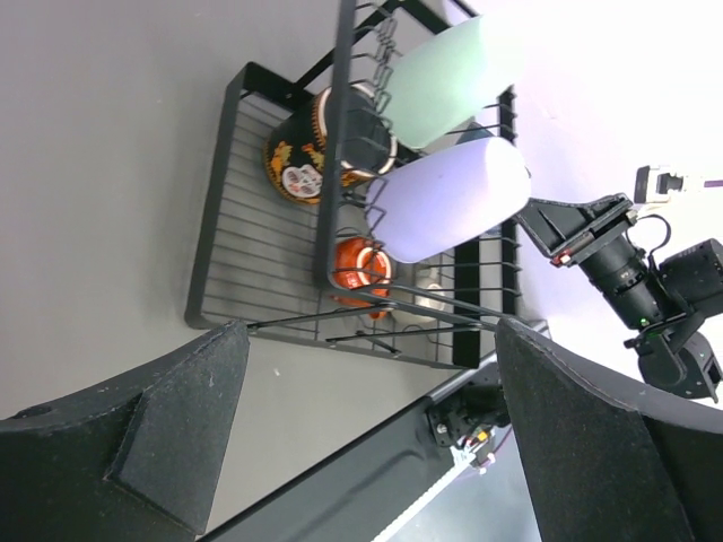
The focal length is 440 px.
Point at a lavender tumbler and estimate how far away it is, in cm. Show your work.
Pixel: (453, 194)
Edge pixels: (373, 232), (523, 162)
Span in the image = √((523 − 373)² + (232 − 162)²) = 166 px
True span ≈ 11.9 cm
Distance from the camera = focal length × true span / span in the image = 440 × 11.9 / 166 = 31.5 cm
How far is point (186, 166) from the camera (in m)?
0.465
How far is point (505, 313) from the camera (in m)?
0.390
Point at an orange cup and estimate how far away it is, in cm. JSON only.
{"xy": [363, 264], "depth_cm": 49.5}
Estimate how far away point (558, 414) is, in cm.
9.8
